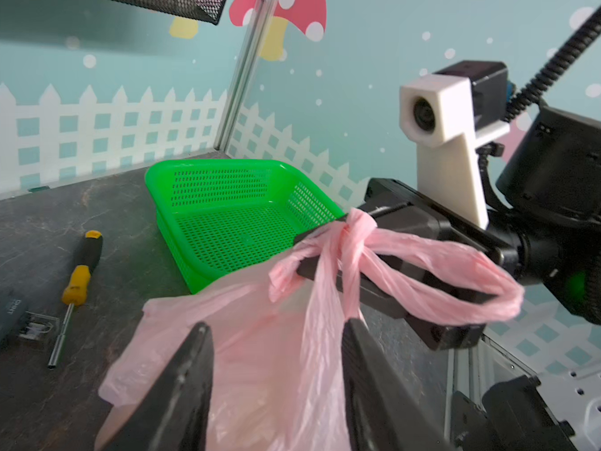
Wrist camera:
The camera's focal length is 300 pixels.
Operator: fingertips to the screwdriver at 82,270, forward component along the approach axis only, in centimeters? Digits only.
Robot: 24.5
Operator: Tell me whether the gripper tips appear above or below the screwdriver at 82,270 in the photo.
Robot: Below
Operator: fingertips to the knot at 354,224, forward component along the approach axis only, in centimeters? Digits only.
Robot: 7.3
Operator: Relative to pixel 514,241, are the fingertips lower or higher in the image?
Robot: Lower
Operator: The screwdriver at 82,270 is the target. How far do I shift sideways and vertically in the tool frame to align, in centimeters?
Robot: left 25.7 and down 18.4
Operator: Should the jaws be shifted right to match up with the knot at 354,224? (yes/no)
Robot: Yes
